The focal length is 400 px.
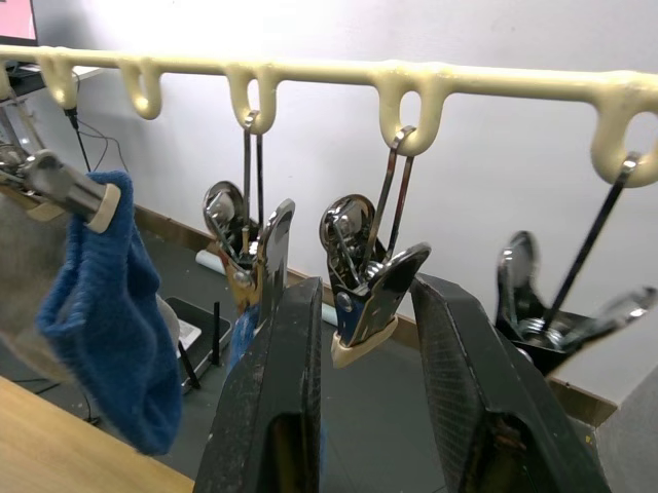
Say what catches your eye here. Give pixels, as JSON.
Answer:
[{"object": "metal clip", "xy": [362, 270]}]

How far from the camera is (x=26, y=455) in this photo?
0.947ft

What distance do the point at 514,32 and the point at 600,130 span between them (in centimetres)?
71.9

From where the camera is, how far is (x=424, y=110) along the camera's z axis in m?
0.120

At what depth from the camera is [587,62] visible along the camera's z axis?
2.185 ft

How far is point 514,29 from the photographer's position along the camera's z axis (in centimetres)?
68.7

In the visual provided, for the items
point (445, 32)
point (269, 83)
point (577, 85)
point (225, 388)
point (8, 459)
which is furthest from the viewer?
point (445, 32)

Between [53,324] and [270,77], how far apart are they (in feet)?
0.450

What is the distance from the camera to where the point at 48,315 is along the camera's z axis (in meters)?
0.167

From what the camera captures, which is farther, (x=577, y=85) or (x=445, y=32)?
(x=445, y=32)

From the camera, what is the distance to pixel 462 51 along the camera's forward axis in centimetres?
73.5

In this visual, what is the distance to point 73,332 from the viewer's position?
17.1 cm

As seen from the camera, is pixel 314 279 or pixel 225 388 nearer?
pixel 225 388

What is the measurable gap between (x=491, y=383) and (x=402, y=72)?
0.086 meters

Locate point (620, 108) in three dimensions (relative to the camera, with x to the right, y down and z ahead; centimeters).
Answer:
(7.1, -3.3, 9.7)

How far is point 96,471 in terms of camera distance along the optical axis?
0.937ft

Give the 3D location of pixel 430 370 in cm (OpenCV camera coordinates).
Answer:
(2.1, 2.7, 8.5)
